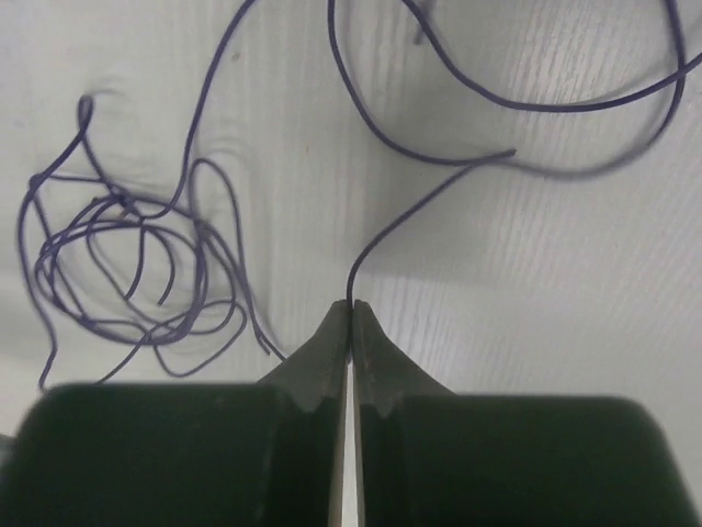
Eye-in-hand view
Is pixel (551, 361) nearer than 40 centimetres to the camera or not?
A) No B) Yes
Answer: B)
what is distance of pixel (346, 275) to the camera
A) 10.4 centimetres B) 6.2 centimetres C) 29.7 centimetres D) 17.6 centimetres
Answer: D)
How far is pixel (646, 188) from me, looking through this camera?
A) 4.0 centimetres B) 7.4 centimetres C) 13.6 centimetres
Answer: C)
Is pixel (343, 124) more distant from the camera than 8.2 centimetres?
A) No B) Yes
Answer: B)
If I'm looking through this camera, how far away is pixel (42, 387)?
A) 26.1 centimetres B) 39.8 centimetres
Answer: A)
